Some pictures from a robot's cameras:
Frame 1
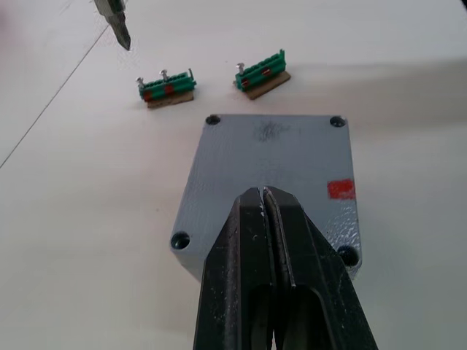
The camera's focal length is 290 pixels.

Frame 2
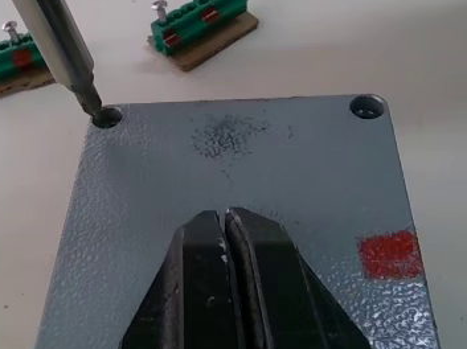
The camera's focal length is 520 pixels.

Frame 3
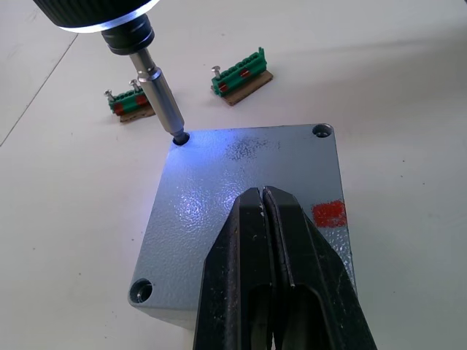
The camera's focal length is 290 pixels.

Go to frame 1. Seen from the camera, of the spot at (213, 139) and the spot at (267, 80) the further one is the spot at (267, 80).
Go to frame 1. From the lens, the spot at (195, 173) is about 12.9 cm away.
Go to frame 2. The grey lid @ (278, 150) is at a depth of 11.8 cm.
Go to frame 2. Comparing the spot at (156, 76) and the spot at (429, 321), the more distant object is the spot at (156, 76).
